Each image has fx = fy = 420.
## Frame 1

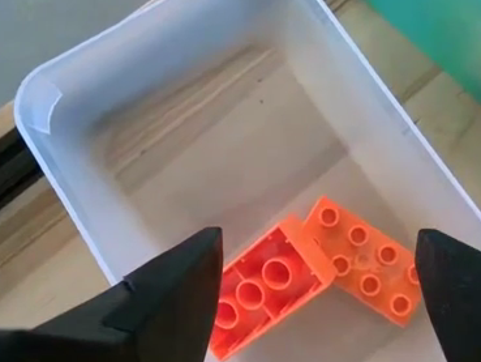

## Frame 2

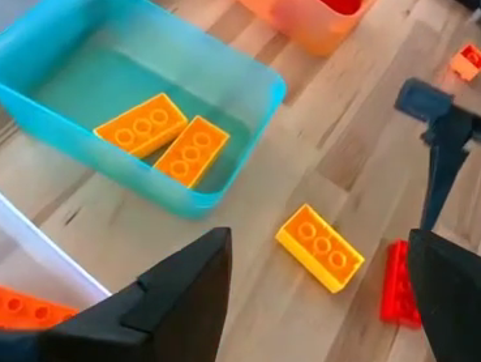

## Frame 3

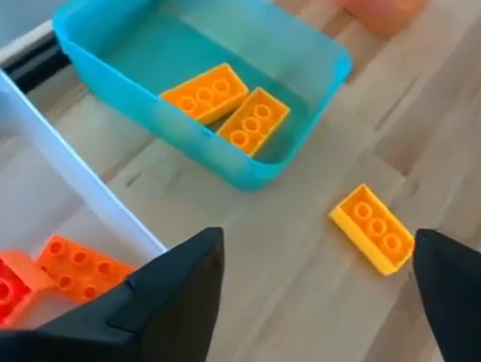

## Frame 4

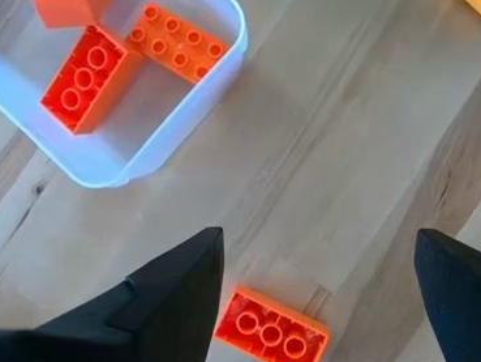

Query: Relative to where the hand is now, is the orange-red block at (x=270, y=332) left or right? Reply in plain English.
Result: The answer is left.
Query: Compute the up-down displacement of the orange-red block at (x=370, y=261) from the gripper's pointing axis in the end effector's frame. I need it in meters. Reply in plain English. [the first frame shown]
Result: A correction of 0.048 m down.
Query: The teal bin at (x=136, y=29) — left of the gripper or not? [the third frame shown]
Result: Yes.
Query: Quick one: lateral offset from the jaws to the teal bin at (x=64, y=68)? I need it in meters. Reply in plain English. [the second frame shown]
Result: Close to 0.200 m left.
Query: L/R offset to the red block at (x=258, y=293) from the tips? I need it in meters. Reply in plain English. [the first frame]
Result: Close to 0.023 m left.
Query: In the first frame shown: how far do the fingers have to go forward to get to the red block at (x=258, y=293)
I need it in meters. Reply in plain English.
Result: 0.053 m forward.
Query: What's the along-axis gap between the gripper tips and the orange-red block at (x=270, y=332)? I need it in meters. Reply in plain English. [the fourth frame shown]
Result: Something like 0.114 m.
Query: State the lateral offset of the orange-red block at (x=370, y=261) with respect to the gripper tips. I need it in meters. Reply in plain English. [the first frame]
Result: 0.028 m right or so.
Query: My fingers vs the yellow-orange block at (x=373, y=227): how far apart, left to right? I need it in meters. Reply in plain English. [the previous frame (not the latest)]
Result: About 0.055 m right, I think.
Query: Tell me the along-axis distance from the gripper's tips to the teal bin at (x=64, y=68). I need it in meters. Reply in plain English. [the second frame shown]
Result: Around 0.267 m to go.
